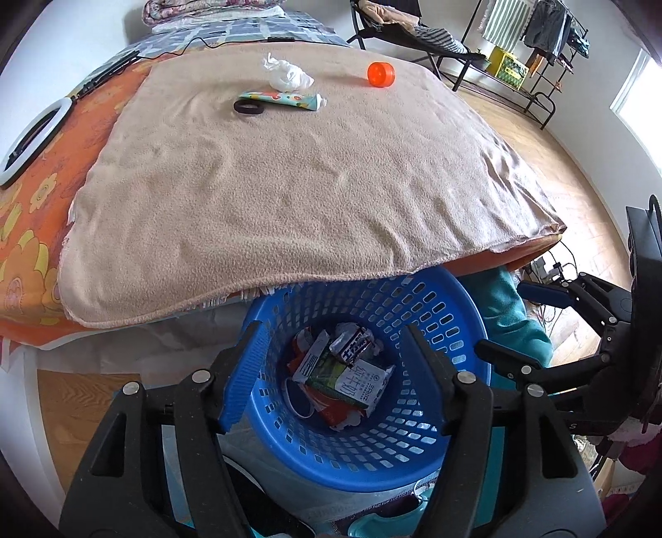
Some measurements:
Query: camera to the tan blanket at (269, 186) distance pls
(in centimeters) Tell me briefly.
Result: I'd estimate 19.2 cm.
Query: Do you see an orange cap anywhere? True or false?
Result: true
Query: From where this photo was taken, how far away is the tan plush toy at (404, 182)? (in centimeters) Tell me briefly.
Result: I can't tell, because I don't see any tan plush toy.
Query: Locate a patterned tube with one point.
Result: (286, 99)
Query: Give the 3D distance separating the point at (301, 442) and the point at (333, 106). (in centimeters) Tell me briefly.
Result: ~37.3 cm
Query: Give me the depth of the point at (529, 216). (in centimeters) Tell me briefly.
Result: Roughly 27.0 cm from the viewpoint.
